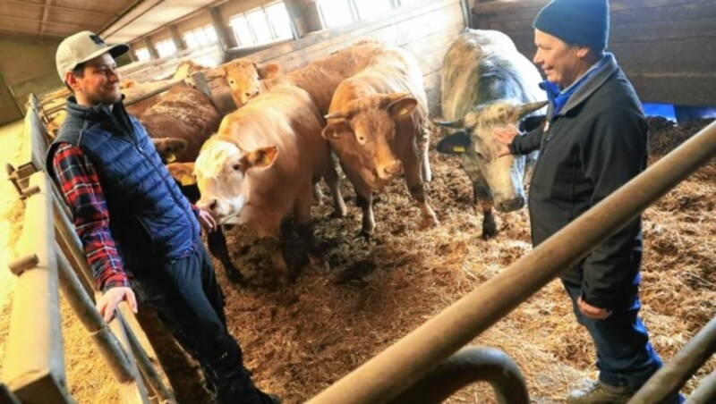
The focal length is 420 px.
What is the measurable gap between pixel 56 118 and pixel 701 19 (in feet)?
29.5

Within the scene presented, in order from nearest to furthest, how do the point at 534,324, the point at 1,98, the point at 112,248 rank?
the point at 112,248 → the point at 534,324 → the point at 1,98

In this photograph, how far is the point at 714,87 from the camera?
15.9 ft

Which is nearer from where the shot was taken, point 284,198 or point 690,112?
point 284,198

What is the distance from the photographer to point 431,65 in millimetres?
7949

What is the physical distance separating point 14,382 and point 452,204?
180 inches

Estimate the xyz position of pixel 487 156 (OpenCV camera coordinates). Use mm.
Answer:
(1127, -394, 3676)

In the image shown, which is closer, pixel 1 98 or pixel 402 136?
pixel 402 136

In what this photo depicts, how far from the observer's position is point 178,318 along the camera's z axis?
2.36 metres

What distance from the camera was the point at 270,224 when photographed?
399 cm

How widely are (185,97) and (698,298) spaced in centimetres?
596

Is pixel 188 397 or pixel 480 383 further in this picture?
pixel 188 397

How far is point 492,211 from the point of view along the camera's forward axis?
172 inches

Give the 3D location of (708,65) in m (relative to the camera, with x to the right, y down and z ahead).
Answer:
(4.02, -1.57, 4.84)

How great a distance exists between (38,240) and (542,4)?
278 inches

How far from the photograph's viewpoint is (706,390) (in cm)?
115

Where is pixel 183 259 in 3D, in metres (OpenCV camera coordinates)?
(-0.97, 0.32, 2.35)

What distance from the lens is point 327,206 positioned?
577 centimetres

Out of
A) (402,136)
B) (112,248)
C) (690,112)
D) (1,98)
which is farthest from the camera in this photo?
(1,98)

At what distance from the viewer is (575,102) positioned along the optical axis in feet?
5.78

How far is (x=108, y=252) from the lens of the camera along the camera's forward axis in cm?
192

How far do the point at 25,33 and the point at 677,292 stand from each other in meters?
26.9

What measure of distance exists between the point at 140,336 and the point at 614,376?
2.66 metres
